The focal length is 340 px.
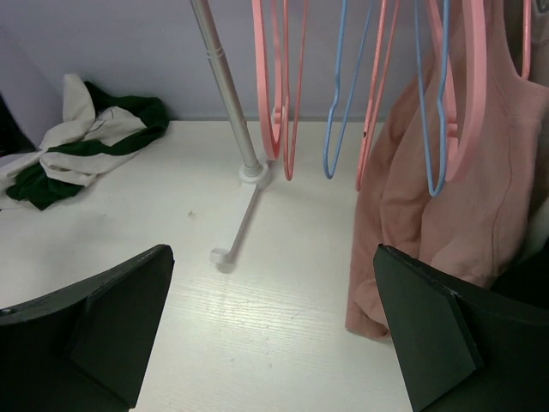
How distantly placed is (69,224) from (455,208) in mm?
685

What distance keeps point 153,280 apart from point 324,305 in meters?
0.378

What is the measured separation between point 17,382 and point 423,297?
100 millimetres

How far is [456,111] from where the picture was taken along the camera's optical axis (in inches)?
9.97

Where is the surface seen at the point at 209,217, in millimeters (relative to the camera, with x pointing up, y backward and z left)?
(-23, -611, 111)

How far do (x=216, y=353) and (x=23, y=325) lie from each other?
1.440 feet

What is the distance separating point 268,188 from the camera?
0.622 meters

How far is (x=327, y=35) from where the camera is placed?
585mm

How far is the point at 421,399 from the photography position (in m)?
0.102

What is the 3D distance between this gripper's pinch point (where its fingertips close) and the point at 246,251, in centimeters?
40.6

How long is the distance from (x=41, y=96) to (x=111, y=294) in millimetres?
979

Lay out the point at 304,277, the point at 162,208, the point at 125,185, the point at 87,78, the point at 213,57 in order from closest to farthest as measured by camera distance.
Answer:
the point at 213,57, the point at 304,277, the point at 162,208, the point at 125,185, the point at 87,78

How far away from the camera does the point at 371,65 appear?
611mm

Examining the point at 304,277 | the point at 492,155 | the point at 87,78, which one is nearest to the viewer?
the point at 492,155

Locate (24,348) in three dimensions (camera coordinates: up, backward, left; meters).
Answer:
(-0.027, -0.063, 0.047)

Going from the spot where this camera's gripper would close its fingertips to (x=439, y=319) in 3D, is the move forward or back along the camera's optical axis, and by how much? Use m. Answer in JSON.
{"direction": "back", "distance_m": 0.059}

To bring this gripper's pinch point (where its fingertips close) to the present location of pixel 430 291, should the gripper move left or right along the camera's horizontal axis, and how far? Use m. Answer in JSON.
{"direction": "right", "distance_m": 0.045}

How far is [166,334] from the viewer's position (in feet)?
1.619

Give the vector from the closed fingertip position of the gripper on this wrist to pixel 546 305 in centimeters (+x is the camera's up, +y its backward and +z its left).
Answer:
(-3.9, -4.9, -16.3)

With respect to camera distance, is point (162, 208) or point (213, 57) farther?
point (162, 208)

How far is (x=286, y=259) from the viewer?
1.727ft

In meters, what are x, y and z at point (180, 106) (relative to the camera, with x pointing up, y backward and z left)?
(0.237, -0.817, 0.220)

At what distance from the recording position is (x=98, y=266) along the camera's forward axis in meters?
0.597

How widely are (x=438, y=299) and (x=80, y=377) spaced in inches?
3.66

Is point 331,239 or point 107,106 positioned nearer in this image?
point 331,239

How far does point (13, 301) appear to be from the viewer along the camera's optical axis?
1.935ft

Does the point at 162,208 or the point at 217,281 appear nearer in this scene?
the point at 217,281
